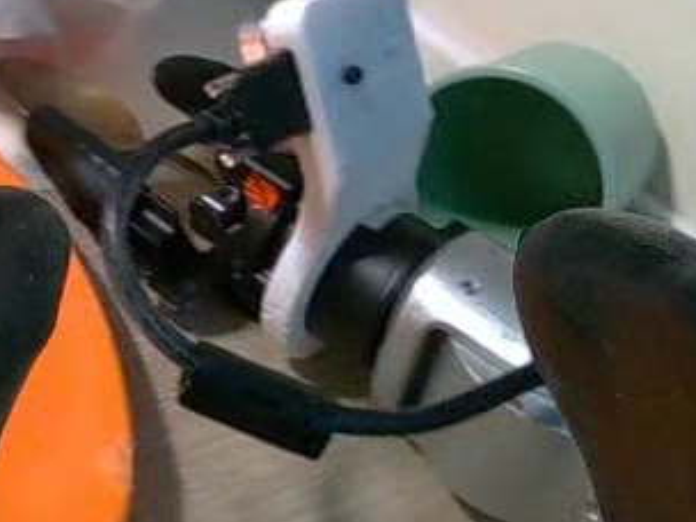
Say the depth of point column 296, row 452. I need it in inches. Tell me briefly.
The depth of point column 296, row 452 is 8 in.
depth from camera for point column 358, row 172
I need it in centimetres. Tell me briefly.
From the viewpoint of this photo, point column 358, row 172 is 25 cm away.
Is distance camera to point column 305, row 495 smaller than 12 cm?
Nope
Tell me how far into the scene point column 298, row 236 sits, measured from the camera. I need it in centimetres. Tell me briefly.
Along the camera's viewing axis, point column 298, row 236 is 25 cm out.
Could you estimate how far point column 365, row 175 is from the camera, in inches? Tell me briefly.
Point column 365, row 175 sits 10 in from the camera.
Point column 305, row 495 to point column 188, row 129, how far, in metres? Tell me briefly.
Point column 188, row 129 lies at a distance from point column 305, row 495 of about 0.10 m.
